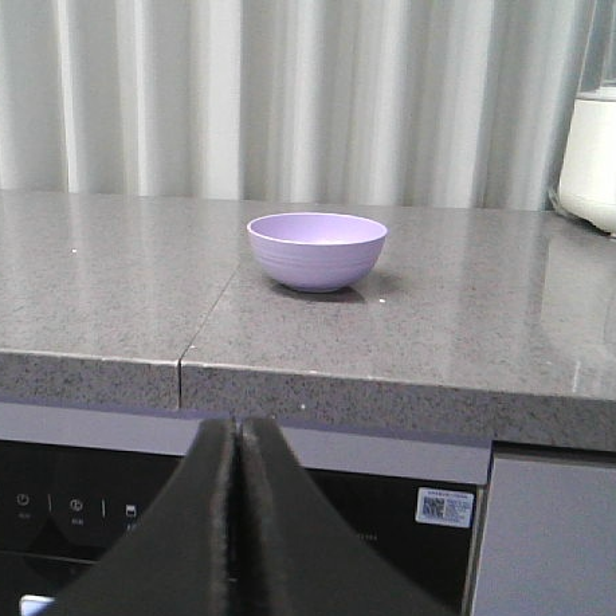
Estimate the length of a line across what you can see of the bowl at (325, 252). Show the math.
True span ~ 11.4 cm
Edge pixels: (254, 252), (379, 252)
Span in pixels = 379 - 254 = 125 px
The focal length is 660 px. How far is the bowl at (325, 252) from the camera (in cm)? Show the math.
Distance from the camera = focal length * true span / span in pixels = 660 * 11.4 / 125 = 60.2 cm
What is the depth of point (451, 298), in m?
0.619
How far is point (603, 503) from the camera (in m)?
0.467
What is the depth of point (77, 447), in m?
0.535
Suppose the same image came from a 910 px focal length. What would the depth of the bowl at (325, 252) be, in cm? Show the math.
Distance from the camera = focal length * true span / span in pixels = 910 * 11.4 / 125 = 83.0 cm
